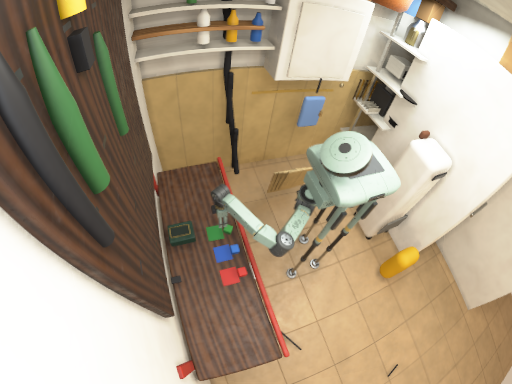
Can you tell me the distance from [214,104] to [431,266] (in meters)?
2.986

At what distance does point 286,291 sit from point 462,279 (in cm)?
225.8

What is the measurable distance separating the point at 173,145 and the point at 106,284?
2.004 metres

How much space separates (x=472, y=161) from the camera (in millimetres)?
1357

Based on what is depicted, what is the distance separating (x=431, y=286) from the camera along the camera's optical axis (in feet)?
6.941

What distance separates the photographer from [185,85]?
69.92 inches

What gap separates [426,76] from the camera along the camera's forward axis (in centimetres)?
157.3

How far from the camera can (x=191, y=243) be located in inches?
56.60

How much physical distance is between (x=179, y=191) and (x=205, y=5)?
1267mm

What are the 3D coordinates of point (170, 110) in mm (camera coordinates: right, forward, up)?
(-738, 1919, 703)

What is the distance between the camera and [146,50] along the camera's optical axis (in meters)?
1.372

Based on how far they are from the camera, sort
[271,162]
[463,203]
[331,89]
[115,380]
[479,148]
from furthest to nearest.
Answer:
[271,162] → [331,89] → [463,203] → [479,148] → [115,380]

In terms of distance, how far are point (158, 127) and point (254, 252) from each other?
4.761 feet

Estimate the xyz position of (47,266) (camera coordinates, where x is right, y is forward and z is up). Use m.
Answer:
(-0.298, 0.243, -0.106)

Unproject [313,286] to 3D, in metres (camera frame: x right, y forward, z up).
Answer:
(0.528, 2.064, -0.868)

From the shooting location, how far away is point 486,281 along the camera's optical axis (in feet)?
5.609

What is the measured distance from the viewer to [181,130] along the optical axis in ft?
7.015

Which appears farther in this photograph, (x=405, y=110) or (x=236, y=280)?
(x=405, y=110)

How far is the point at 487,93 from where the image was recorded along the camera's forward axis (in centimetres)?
107.7

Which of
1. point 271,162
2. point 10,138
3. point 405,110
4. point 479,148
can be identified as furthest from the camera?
point 271,162

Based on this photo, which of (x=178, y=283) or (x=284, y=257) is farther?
(x=284, y=257)

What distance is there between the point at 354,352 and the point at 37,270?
2.316 m

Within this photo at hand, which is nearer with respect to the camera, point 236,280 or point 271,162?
point 236,280
